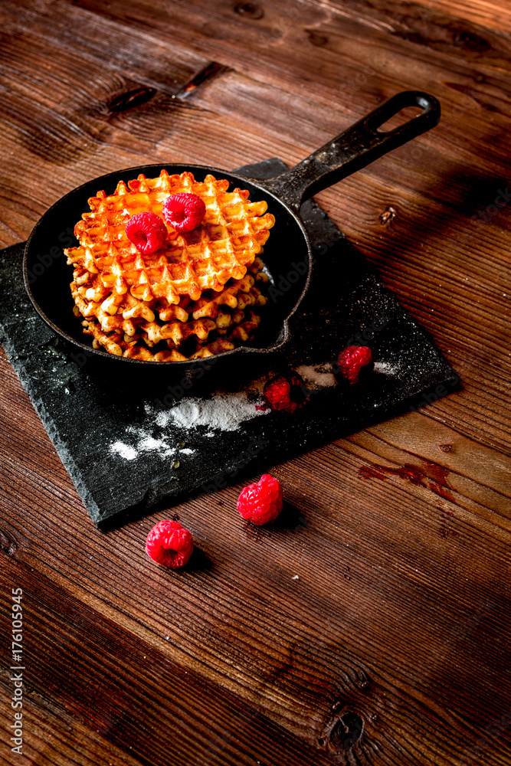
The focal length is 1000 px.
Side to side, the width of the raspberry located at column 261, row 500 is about 0.8 inches.
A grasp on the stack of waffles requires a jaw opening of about 4.0 inches.
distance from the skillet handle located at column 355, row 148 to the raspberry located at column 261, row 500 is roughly 8.3 inches
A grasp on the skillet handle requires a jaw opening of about 0.9 inches.
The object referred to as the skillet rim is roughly 5.4 inches long.
